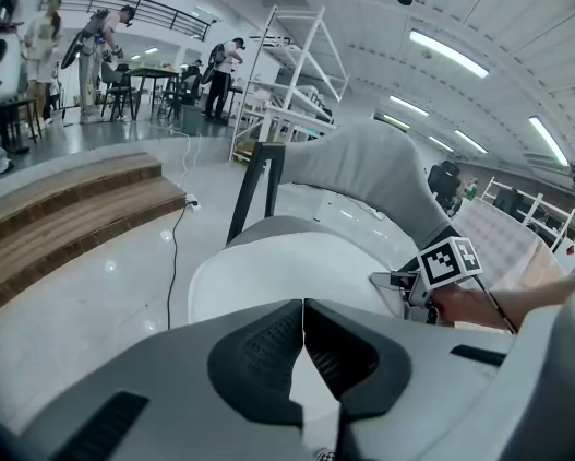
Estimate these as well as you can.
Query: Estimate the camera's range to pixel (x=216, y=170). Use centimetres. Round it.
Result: 166 cm
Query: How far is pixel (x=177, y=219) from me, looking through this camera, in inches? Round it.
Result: 38 in
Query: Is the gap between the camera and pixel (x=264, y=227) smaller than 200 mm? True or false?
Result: false
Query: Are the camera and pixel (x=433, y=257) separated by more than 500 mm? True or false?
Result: false
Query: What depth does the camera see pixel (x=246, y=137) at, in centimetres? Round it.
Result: 195 cm
